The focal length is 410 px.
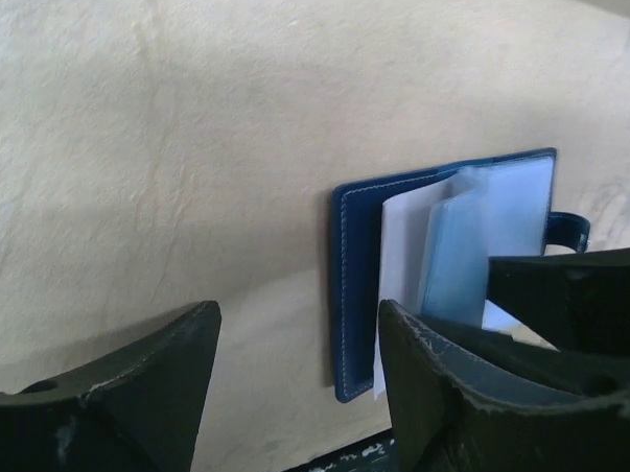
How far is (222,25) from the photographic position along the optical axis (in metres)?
0.13

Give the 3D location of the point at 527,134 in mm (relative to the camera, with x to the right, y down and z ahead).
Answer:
(117, -56, 222)

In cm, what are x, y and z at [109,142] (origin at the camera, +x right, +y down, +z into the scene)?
(-6.1, -2.8, 12.1)

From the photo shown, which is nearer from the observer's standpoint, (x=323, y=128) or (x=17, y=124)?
(x=17, y=124)

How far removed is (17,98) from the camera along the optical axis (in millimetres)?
108

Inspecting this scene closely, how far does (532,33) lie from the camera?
0.668ft

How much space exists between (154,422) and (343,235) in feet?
0.33

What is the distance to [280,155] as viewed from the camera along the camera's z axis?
0.15 metres

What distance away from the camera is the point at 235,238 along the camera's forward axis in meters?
0.15

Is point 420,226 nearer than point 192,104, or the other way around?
point 192,104

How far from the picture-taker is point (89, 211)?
0.12 m

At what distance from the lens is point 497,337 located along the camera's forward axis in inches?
5.58

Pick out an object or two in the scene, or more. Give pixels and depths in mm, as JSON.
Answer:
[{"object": "navy cover", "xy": [351, 289], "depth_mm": 177}]

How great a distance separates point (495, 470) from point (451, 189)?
152mm

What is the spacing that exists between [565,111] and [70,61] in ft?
0.82

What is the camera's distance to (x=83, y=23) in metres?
0.11

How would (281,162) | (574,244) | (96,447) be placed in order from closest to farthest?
(96,447) → (281,162) → (574,244)

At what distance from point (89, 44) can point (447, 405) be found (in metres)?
0.13
